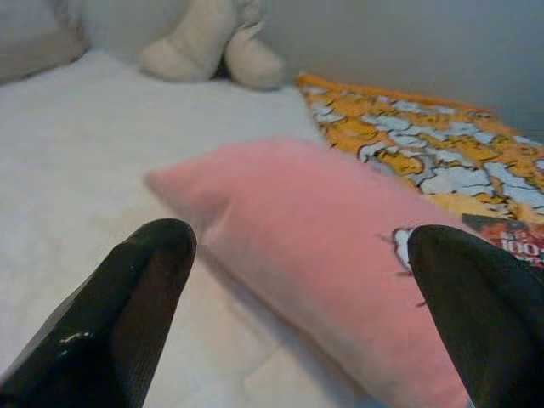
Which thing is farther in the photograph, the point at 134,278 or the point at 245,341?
the point at 245,341

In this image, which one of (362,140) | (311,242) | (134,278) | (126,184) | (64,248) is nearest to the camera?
(134,278)

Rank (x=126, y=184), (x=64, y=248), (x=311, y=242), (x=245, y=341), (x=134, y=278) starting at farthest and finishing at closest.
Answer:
(x=126, y=184) > (x=64, y=248) > (x=245, y=341) > (x=311, y=242) > (x=134, y=278)

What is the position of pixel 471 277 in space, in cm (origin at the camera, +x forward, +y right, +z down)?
(7.4, 4.2, 1.6)

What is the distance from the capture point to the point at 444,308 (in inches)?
3.38

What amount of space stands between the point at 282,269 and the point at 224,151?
6.88 inches

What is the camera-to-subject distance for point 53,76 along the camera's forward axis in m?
0.962

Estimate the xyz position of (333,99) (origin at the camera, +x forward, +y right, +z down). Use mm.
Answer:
(1182, 193, -362)

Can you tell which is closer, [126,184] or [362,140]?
[126,184]

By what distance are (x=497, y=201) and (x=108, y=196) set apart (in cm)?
73.9

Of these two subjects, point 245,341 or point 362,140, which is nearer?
point 245,341

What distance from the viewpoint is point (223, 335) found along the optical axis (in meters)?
0.350

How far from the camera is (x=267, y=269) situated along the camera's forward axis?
31.6 centimetres

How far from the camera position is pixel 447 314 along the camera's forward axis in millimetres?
84

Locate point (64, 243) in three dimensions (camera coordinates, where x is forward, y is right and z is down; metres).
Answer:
(0.420, -0.263, 0.048)

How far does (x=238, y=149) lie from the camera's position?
417 mm

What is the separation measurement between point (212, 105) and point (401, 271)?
80.6 cm

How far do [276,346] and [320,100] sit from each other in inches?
36.79

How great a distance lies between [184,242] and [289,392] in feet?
0.922

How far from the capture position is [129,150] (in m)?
0.663

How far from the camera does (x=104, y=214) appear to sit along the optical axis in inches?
18.88

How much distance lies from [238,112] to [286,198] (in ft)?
2.116

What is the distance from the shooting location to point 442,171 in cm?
77.5
